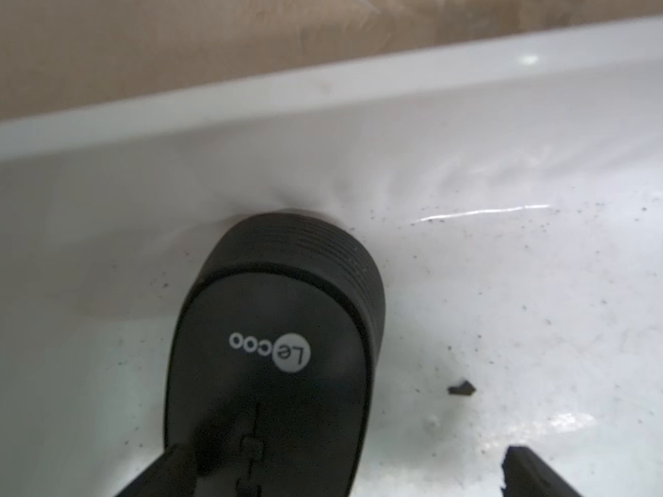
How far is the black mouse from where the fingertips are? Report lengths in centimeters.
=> 4.4
